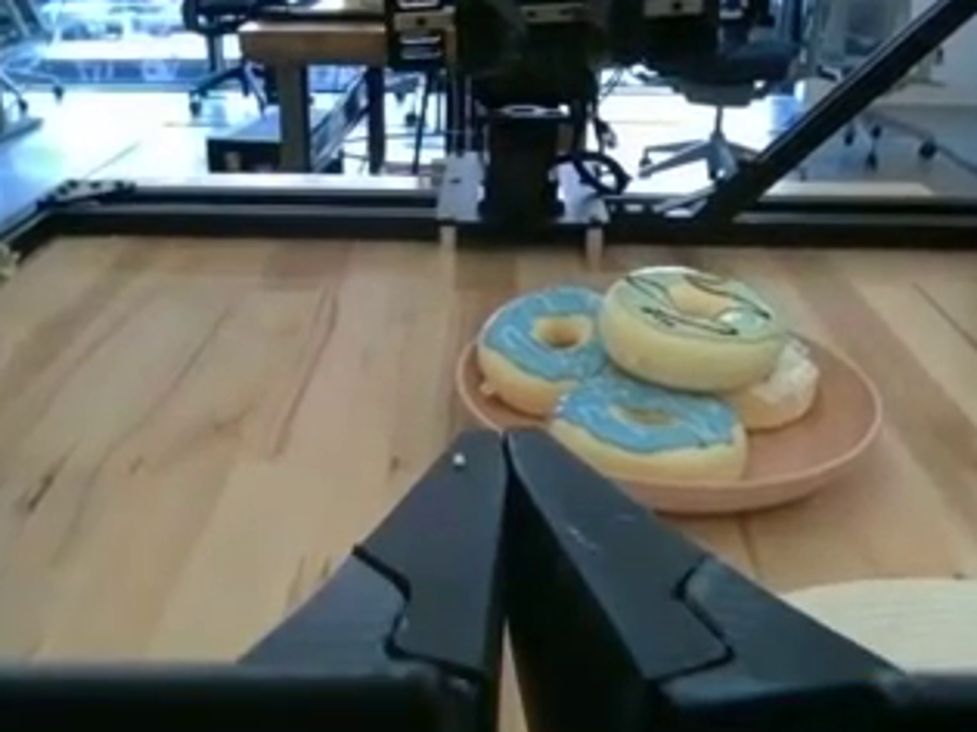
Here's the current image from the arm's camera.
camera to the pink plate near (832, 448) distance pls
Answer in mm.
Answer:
Looks like 441 millimeters.
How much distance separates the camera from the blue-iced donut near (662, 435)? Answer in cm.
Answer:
Approximately 40.6 centimeters.
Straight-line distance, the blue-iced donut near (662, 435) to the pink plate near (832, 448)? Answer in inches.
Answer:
3.6 inches or so.
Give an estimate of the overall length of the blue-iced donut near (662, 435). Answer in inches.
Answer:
3.1 inches, roughly.
